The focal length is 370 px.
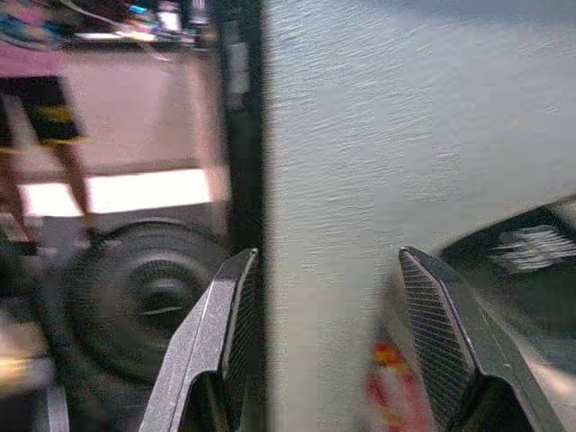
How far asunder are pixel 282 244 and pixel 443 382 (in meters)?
0.310

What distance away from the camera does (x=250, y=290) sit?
0.090 m

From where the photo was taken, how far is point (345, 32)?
0.319 metres

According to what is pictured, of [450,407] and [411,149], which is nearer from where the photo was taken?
[450,407]

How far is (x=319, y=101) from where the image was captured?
1.120 ft

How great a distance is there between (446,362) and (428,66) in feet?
1.170

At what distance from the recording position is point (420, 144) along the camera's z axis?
0.402 meters

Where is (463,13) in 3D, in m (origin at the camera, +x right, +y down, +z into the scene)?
(0.170, -0.192, 0.352)

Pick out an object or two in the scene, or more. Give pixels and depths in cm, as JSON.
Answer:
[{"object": "pale wall panel", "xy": [360, 162], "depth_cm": 38.6}]

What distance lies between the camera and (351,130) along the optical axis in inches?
14.50

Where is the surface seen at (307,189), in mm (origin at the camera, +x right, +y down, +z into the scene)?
(19, -23, 376)

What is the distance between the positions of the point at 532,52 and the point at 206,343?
48.7cm

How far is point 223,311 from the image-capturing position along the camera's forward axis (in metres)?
0.079

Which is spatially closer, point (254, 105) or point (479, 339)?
point (479, 339)

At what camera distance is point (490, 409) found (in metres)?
0.069

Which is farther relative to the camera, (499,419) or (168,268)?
(168,268)

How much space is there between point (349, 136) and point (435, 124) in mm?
105

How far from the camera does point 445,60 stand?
36.9 centimetres
